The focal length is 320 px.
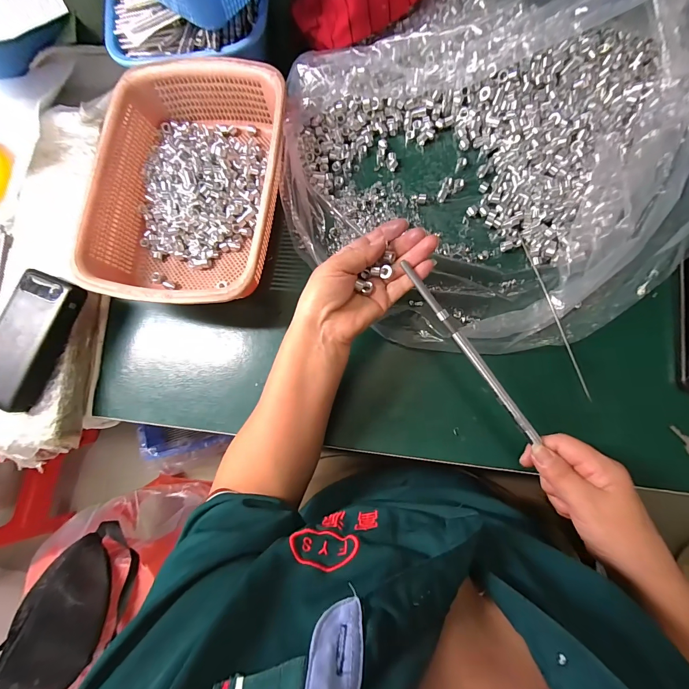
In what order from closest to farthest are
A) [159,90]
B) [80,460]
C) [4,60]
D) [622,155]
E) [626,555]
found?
[626,555]
[622,155]
[159,90]
[4,60]
[80,460]

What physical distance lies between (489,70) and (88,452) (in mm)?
1478

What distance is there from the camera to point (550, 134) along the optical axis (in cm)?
37.9

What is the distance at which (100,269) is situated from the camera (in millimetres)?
382

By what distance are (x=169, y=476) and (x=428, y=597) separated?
1.090 m

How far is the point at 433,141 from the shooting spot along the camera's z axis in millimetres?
421

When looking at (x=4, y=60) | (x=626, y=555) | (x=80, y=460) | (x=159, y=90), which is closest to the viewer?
(x=626, y=555)

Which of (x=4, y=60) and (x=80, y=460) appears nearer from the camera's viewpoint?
(x=4, y=60)

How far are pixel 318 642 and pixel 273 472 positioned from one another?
18.3 cm

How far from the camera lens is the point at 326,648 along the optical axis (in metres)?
0.141

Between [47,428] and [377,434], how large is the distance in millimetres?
367

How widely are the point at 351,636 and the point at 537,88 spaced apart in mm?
537

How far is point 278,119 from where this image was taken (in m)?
0.360

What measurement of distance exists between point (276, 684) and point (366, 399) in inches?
10.10

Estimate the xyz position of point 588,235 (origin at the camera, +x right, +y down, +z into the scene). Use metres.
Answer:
(0.274, -0.123, 0.366)

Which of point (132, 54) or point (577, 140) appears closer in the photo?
point (577, 140)

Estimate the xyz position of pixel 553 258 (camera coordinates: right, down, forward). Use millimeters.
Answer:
(241, -100, 375)

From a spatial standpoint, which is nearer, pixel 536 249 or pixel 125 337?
pixel 536 249

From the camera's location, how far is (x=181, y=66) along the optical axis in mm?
389

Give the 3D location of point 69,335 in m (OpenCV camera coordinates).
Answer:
(-0.330, -0.011, 0.390)

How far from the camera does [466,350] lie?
0.313m

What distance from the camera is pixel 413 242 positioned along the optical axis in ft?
1.038

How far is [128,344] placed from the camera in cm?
42.8
